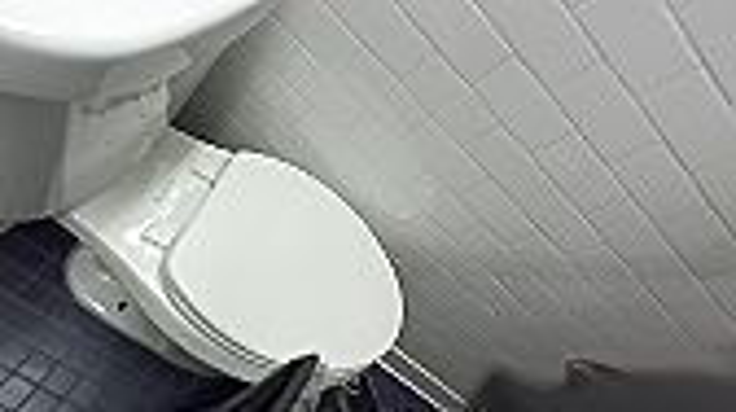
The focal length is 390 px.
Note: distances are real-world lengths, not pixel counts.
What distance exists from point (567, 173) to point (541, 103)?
133 millimetres

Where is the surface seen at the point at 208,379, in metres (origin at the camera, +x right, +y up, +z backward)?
(-0.375, -0.394, -0.949)

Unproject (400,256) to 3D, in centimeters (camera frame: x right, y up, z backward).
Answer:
(8.8, -9.1, -90.7)

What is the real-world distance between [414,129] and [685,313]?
2.088ft

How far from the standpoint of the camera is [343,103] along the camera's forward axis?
0.670 meters

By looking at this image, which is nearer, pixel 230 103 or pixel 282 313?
pixel 282 313

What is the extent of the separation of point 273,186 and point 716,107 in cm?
65.6

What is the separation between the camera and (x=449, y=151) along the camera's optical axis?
67.0 cm

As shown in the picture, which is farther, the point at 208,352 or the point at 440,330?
the point at 440,330

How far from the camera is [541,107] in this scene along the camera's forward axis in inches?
22.44

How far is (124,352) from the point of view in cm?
86.7

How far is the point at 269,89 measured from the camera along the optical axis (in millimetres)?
699

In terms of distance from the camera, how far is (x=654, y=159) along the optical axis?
56.8cm

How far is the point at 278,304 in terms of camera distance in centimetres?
62.7

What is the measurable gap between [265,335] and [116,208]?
28.4 centimetres

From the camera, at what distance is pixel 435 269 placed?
0.900 meters

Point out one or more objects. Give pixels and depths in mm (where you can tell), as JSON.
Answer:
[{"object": "floor", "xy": [46, 352], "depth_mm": 784}, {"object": "white toilet", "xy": [111, 278]}]
